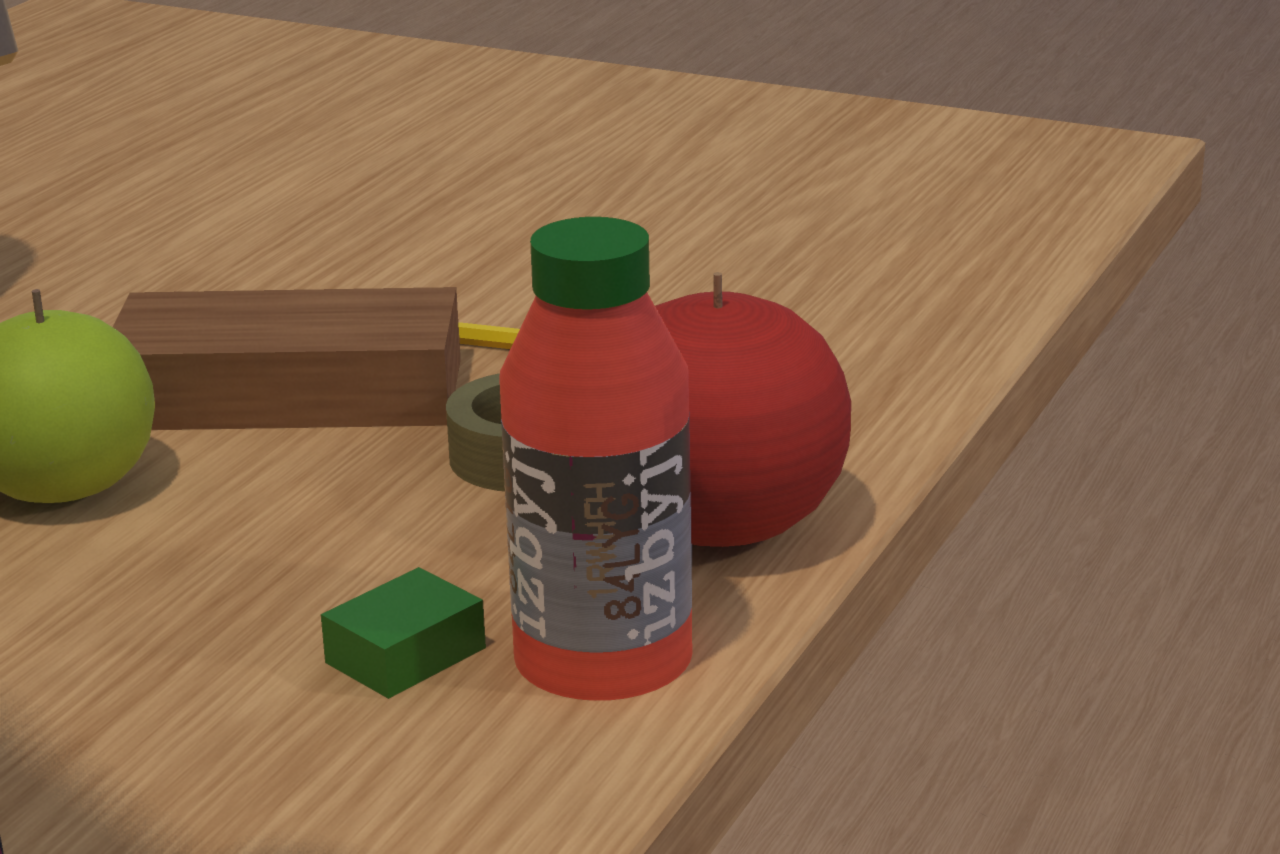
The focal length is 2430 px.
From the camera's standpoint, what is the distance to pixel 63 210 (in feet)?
3.21

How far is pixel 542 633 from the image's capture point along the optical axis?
25.24 inches

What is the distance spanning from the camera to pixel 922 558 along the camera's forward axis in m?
0.76

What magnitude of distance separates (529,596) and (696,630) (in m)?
0.06

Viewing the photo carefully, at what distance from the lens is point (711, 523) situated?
0.69 m

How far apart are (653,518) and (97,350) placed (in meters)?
0.20

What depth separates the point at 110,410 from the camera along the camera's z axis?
0.73 metres

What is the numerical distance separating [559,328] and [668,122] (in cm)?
46.4

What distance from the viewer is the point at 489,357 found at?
33.14 inches

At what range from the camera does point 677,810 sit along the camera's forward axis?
0.60 meters

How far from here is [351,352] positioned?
0.78 metres

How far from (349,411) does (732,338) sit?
0.16 metres

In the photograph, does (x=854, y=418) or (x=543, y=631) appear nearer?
(x=543, y=631)

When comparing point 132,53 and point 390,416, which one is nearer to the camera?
point 390,416

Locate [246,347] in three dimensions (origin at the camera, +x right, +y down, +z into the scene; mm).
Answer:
(-128, -26, 787)

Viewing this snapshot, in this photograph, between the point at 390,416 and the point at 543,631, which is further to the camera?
the point at 390,416

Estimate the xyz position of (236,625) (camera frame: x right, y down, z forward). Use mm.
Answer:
(-113, 56, 683)
